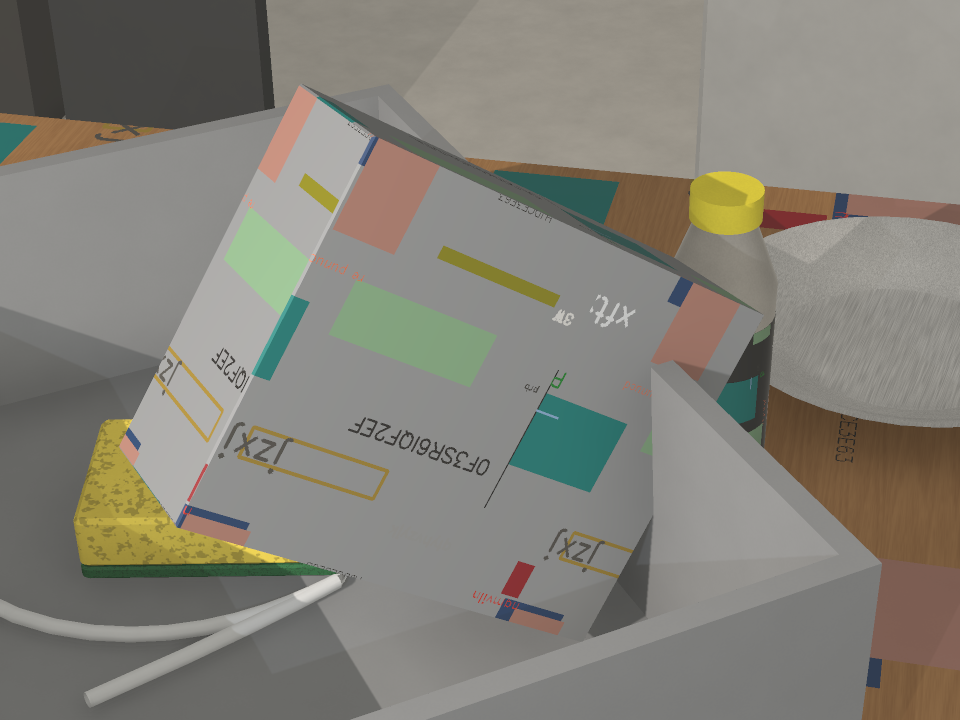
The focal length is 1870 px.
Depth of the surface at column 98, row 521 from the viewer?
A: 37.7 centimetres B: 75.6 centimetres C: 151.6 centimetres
B

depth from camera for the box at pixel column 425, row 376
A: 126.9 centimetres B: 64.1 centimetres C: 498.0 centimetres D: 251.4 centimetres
B

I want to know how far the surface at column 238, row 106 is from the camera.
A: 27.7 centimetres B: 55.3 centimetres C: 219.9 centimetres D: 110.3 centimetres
C

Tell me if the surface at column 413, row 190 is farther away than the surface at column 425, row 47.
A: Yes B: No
B

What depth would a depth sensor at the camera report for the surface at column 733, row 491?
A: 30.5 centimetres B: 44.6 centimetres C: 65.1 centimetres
C

